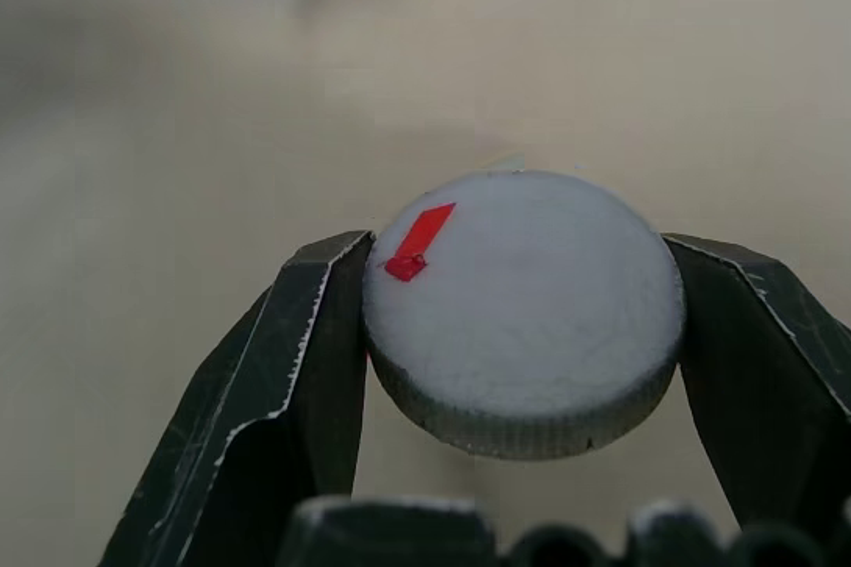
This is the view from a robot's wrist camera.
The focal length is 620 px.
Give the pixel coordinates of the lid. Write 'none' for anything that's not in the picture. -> (x=522, y=313)
